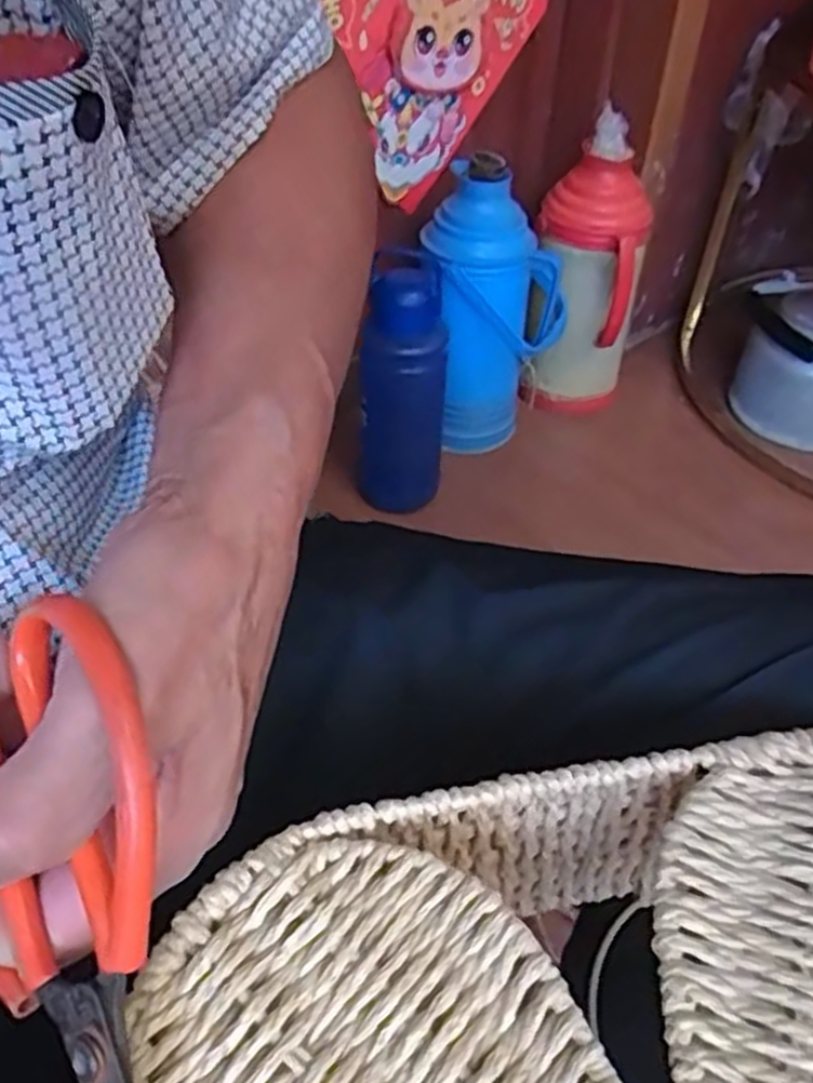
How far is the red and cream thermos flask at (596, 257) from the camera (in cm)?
116.8
